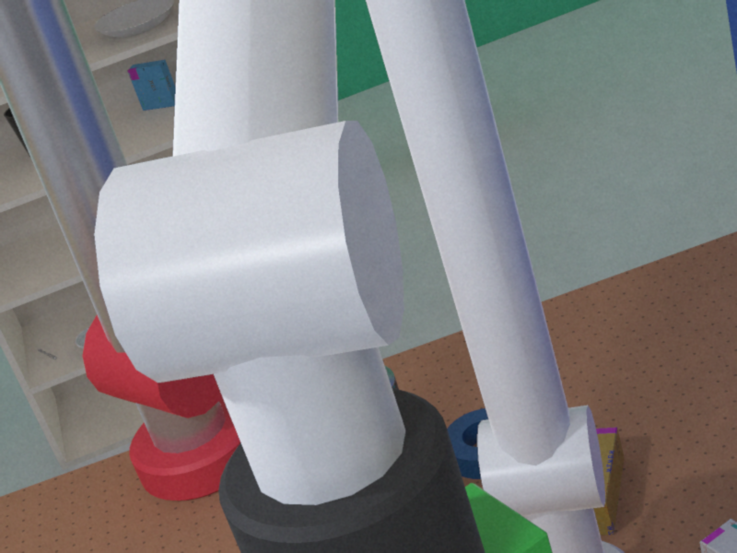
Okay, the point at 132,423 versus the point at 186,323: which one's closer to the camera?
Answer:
The point at 186,323.
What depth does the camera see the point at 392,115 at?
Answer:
Its depth is about 397.1 cm.
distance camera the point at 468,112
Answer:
Depth: 68.8 cm.
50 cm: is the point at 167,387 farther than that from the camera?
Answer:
yes
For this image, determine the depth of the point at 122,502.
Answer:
Approximately 114.3 cm.
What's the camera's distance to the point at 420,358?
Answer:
The point at 420,358 sits about 120.3 cm away.
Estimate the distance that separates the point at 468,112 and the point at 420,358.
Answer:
Estimated: 53.8 cm.
